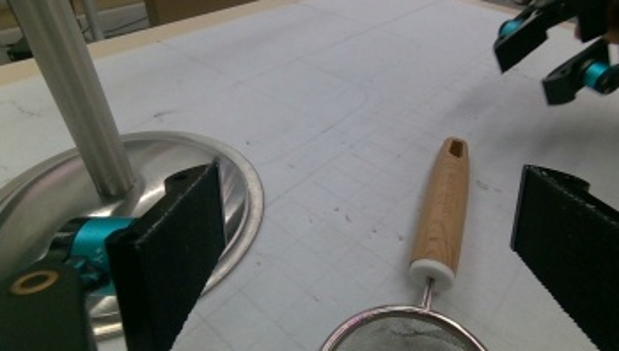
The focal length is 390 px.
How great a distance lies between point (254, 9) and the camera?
49.5cm

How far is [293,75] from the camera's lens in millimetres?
349

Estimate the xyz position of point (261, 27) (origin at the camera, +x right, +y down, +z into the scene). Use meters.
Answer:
(-0.054, -0.169, 0.439)

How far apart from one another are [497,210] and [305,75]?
8.05 inches

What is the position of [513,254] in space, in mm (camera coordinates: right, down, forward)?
(108, 42, 197)

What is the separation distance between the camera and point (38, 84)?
0.324 metres

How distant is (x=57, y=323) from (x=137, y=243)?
15mm

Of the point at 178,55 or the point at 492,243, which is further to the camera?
the point at 178,55

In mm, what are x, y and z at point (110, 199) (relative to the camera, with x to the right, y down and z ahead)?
(-100, 12, 200)

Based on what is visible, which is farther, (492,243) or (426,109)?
(426,109)

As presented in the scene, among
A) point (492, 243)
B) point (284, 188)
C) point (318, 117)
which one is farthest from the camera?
point (318, 117)

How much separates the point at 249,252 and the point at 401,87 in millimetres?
214

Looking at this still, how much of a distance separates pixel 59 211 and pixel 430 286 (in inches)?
7.25

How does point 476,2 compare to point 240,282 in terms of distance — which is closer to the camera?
point 240,282

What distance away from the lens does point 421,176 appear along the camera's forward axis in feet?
0.801

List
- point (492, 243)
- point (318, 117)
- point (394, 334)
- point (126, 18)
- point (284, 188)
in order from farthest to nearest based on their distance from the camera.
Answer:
point (126, 18)
point (318, 117)
point (284, 188)
point (492, 243)
point (394, 334)

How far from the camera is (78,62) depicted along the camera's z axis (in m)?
0.160

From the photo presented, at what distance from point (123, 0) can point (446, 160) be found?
2597 mm

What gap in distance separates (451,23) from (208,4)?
156.3 centimetres

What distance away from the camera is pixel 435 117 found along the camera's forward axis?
300 millimetres

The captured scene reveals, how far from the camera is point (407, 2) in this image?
53.7 centimetres

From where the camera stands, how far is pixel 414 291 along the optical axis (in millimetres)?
181

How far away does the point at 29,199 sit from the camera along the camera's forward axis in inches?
8.29
